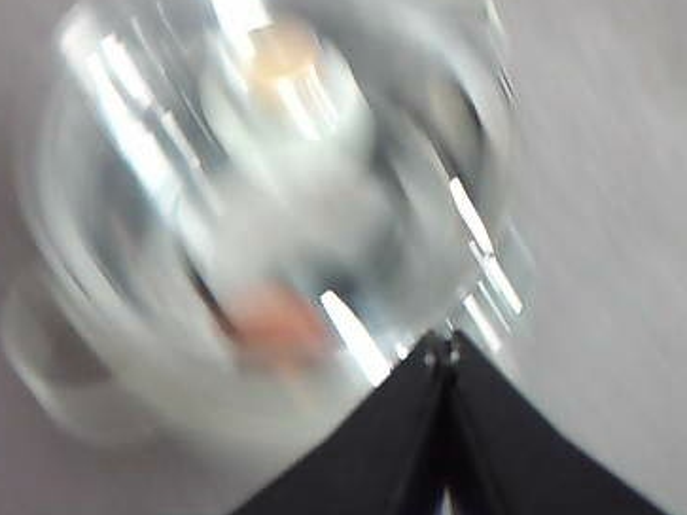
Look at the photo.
What distance is the pot at x=269, y=186 from the camera at? [inches]
Don't guess: give "can't see it" if it isn't shown. Answer: 15.6 inches.
